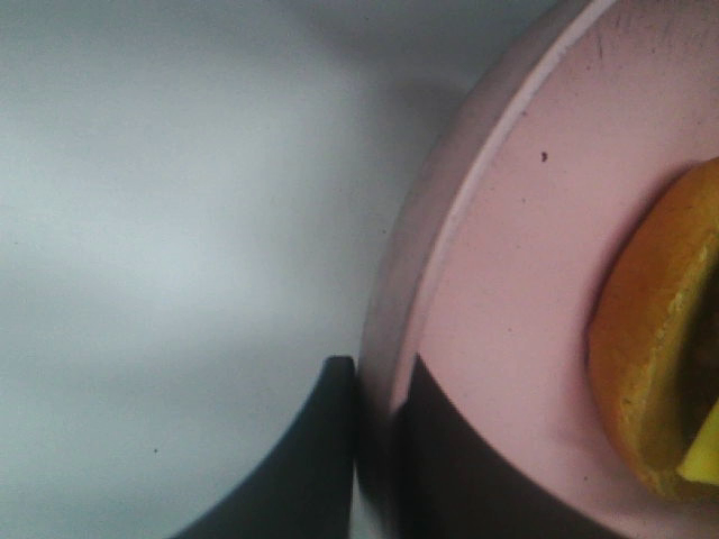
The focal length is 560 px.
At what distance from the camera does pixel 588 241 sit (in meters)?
0.143

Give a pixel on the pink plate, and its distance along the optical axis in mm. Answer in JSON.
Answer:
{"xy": [506, 282], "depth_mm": 132}

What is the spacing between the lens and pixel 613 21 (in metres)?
0.115

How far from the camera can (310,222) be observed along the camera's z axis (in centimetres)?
21.7

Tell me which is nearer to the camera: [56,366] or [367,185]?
[56,366]

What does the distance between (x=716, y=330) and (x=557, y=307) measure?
0.038 m

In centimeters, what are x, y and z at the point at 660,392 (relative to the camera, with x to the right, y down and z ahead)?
(7.3, 3.5, 13.8)

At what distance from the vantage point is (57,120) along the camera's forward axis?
0.167 m

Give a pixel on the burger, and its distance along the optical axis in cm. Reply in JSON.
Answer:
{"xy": [657, 338], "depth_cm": 13.4}

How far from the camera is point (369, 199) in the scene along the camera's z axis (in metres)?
0.230

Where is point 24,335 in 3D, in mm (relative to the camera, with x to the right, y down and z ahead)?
(-101, 26, 171)

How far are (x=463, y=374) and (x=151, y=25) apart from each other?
0.139 metres

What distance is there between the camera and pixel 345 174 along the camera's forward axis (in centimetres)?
22.2

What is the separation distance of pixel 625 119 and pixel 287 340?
0.469 feet

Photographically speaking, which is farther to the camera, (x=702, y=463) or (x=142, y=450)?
(x=142, y=450)

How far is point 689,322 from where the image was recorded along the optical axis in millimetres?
136

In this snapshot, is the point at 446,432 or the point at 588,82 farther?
the point at 588,82

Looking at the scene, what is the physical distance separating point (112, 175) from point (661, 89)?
6.09 inches

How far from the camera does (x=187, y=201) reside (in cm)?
19.0
